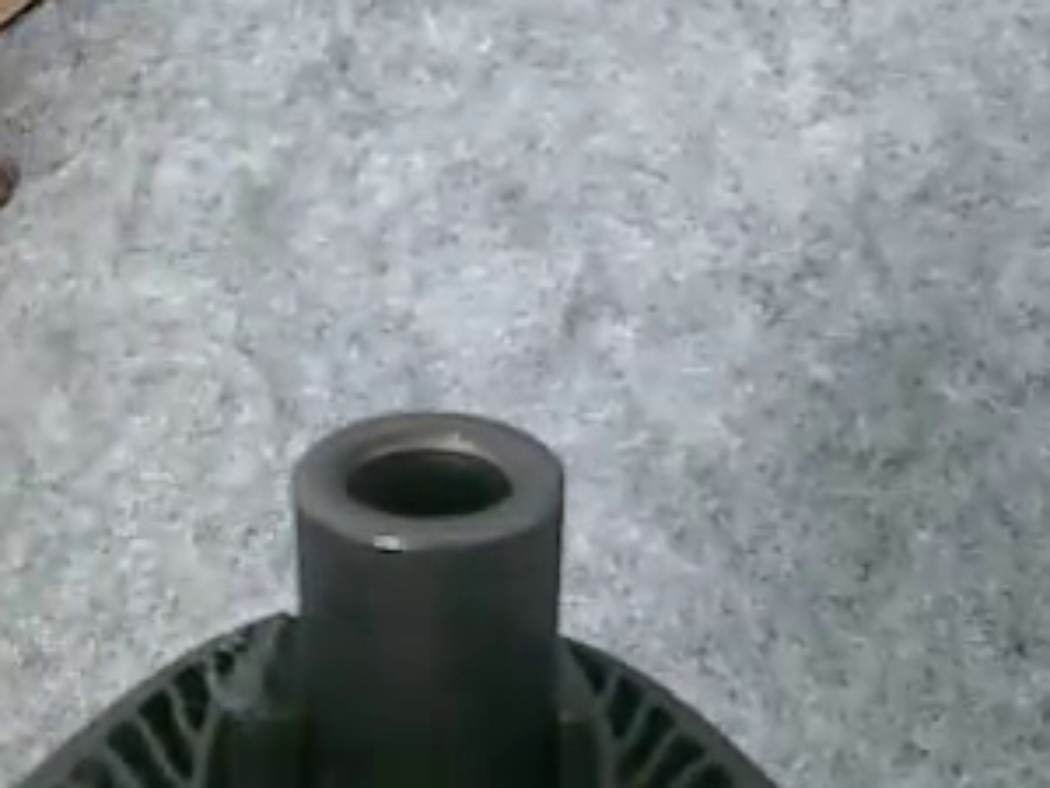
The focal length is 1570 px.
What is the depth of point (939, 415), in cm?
23.0
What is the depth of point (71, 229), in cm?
28.6
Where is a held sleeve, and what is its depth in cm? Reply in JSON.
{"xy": [425, 586], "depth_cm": 10.9}
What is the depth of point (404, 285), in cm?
26.2
